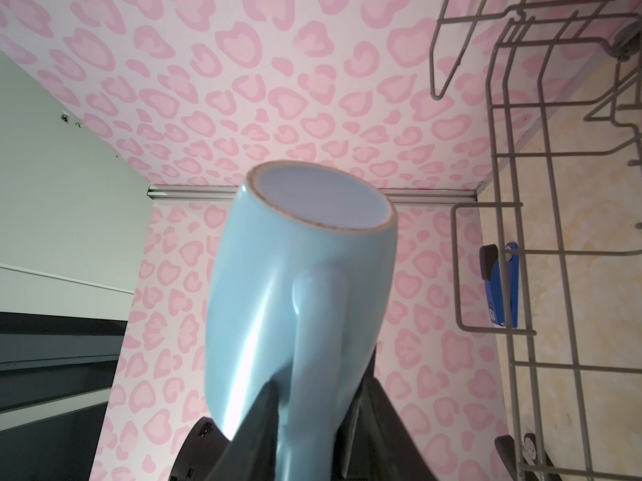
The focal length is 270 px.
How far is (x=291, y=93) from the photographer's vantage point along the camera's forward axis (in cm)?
49.9

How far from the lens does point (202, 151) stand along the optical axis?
67.3 centimetres

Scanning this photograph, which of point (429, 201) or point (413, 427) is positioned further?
point (429, 201)

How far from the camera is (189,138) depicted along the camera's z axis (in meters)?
0.63

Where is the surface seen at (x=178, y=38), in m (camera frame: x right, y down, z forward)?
(-0.224, -0.298, 0.423)

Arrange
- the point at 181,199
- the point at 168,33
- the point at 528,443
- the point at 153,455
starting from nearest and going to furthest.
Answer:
the point at 168,33
the point at 528,443
the point at 153,455
the point at 181,199

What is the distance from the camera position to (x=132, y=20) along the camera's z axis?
0.40 meters

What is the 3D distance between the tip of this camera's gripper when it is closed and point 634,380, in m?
0.42

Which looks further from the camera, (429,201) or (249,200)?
(429,201)

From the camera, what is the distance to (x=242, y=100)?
1.712 feet

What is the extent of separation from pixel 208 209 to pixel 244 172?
0.586 feet

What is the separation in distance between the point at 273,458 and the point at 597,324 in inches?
18.28

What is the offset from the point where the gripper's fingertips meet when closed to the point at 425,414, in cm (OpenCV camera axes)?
(24.5, 32.9, 53.3)

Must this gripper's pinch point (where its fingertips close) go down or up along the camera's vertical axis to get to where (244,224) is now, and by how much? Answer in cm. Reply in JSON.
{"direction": "up", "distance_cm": 5.6}

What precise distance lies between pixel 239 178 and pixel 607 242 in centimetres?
75.2

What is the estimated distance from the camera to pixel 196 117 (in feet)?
1.88

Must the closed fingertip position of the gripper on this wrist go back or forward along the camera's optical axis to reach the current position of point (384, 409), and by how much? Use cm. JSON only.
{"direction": "back", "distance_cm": 1.8}

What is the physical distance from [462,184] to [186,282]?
80.0 cm

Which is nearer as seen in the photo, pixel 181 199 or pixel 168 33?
pixel 168 33

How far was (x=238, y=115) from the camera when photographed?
0.56 meters

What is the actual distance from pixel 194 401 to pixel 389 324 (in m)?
0.52

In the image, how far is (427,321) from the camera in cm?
68.7

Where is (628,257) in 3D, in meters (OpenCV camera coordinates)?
(0.358, 0.019, 0.316)

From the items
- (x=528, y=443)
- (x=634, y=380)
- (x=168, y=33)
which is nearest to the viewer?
(x=634, y=380)

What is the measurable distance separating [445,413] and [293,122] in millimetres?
701

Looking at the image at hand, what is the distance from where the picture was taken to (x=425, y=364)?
658 mm

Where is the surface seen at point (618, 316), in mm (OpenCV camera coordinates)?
(358, 85, 326)
